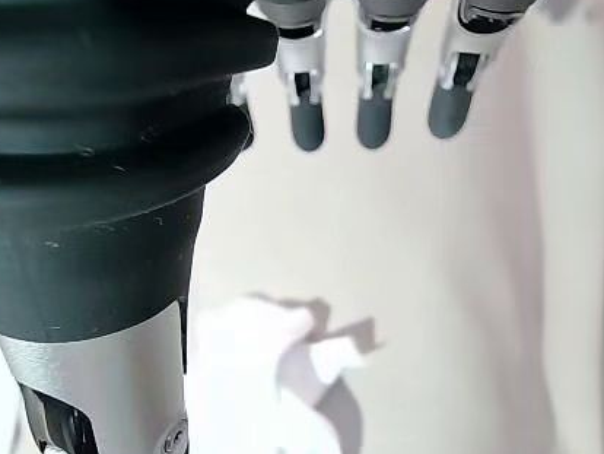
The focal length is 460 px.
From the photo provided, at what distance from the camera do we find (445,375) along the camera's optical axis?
269 mm

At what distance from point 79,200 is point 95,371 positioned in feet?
0.092

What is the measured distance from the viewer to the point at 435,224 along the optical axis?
286 mm

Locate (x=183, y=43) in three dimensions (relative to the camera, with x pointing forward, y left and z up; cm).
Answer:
(5.0, 1.2, 1.9)

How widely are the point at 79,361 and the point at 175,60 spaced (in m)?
0.041

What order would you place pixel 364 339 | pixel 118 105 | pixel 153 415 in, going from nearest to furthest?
1. pixel 118 105
2. pixel 153 415
3. pixel 364 339

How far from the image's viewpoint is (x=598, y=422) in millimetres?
337

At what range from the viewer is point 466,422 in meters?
0.267

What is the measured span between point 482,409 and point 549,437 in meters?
0.089

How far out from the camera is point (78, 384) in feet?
0.209

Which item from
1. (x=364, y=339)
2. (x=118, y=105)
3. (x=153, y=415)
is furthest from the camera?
(x=364, y=339)

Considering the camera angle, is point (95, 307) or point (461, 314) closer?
point (95, 307)

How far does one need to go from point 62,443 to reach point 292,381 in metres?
0.205

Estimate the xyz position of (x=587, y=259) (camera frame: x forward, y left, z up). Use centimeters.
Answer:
(34.3, -21.3, -2.4)

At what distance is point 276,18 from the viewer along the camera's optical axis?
0.430 ft

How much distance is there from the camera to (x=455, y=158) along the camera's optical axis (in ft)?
0.965

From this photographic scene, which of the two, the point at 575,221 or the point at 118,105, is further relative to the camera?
the point at 575,221

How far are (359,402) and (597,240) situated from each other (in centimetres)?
22.7

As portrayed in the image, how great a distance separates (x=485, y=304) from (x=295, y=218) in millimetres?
135

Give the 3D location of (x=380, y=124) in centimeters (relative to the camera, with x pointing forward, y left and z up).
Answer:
(17.5, -2.9, 3.8)

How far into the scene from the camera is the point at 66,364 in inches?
2.42

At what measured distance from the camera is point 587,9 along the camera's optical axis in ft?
1.121

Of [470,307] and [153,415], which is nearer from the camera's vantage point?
[153,415]
